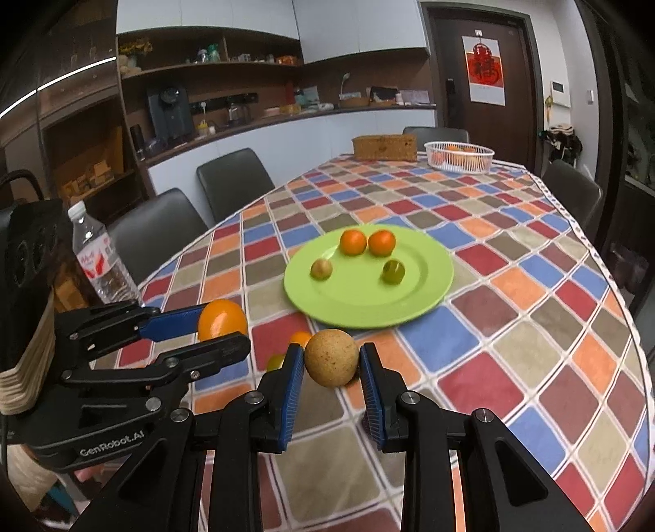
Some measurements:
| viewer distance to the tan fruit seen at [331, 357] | 10.8 cm |
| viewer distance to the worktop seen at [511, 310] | 24.4 cm |
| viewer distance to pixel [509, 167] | 76.7 cm |
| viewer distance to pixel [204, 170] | 95.6 cm |
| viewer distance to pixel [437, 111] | 154.0 cm |
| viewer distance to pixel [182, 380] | 9.3 cm |
